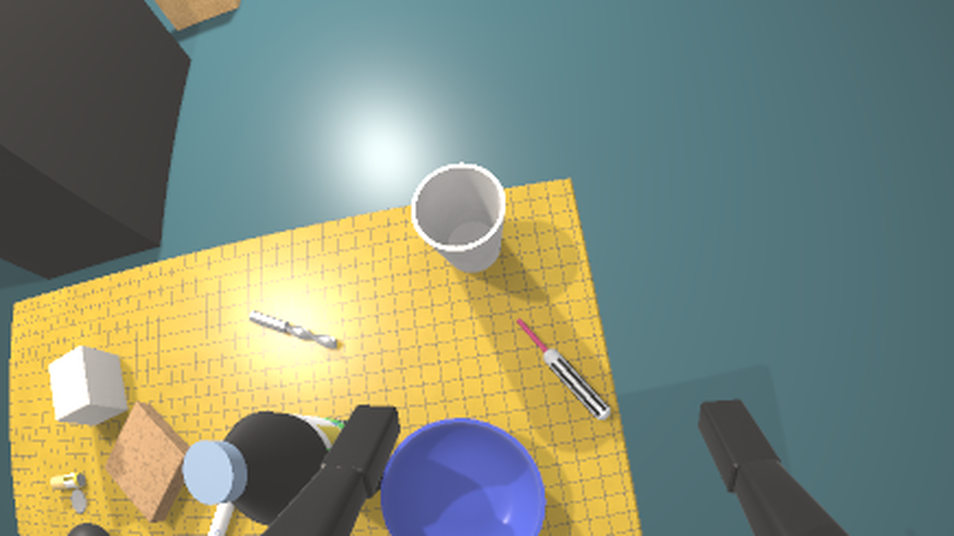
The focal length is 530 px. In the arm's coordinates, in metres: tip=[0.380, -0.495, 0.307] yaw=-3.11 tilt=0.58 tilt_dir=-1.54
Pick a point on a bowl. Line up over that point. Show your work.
Bowl: pixel (462, 499)
Where the gripper would land: (547, 429)
Error right in the image ≈ -0.064 m
Error up in the image ≈ -0.054 m
Image right, in the arm's axes = (cos(yaw), sin(yaw)) = (cos(-3.11), sin(-3.11)) = (-1.000, -0.032)
Image up, in the arm's axes = (-sin(yaw), cos(yaw)) = (0.032, -1.000)
Move = error right × image right + error up × image up = -0.064 × (-1.000, -0.032) + (-0.054) × (0.032, -1.000) = (0.062, 0.056) m
Goal = tip + move = (0.380, -0.495) + (0.062, 0.056) = (0.442, -0.439) m
Length of the move = √(0.062² + 0.056²) = 0.084 m
Already lined up (within 0.02 m)? 0.084 ≥ 0.02, so no
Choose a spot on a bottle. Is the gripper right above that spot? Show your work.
Bottle: pixel (261, 462)
Where the gripper would land: (547, 429)
Error right in the image ≈ -0.140 m
Error up in the image ≈ -0.023 m
Image right, in the arm's axes = (cos(yaw), sin(yaw)) = (cos(-3.11), sin(-3.11)) = (-1.000, -0.032)
Image up, in the arm's axes = (-sin(yaw), cos(yaw)) = (0.032, -1.000)
Move = error right × image right + error up × image up = -0.140 × (-1.000, -0.032) + (-0.023) × (0.032, -1.000) = (0.139, 0.027) m
Goal = tip + move = (0.380, -0.495) + (0.139, 0.027) = (0.519, -0.468) m
Length of the move = √(0.139² + 0.027²) = 0.142 m
Lined up (within 0.02 m)? 0.142 ≥ 0.02, so no
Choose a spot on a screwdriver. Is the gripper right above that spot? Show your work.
Screwdriver: pixel (569, 377)
Where the gripper would land: (547, 429)
Error right in the image ≈ 0.017 m
Error up in the image ≈ 0.038 m
Image right, in the arm's axes = (cos(yaw), sin(yaw)) = (cos(-3.11), sin(-3.11)) = (-1.000, -0.032)
Image up, in the arm's axes = (-sin(yaw), cos(yaw)) = (0.032, -1.000)
Move = error right × image right + error up × image up = 0.017 × (-1.000, -0.032) + 0.038 × (0.032, -1.000) = (-0.016, -0.039) m
Goal = tip + move = (0.380, -0.495) + (-0.016, -0.039) = (0.364, -0.534) m
Length of the move = √((-0.016)² + (-0.039)²) = 0.042 m
Lined up (within 0.02 m)? 0.042 ≥ 0.02, so no
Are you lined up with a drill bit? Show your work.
Drill bit: pixel (292, 329)
Where the gripper would land: (547, 429)
Error right in the image ≈ -0.210 m
Error up in the image ≈ 0.076 m
Image right, in the arm's axes = (cos(yaw), sin(yaw)) = (cos(-3.11), sin(-3.11)) = (-1.000, -0.032)
Image up, in the arm's axes = (-sin(yaw), cos(yaw)) = (0.032, -1.000)
Move = error right × image right + error up × image up = -0.210 × (-1.000, -0.032) + 0.076 × (0.032, -1.000) = (0.212, -0.069) m
Goal = tip + move = (0.380, -0.495) + (0.212, -0.069) = (0.592, -0.564) m
Length of the move = √(0.212² + (-0.069)²) = 0.223 m
Lined up (within 0.02 m)? 0.223 ≥ 0.02, so no
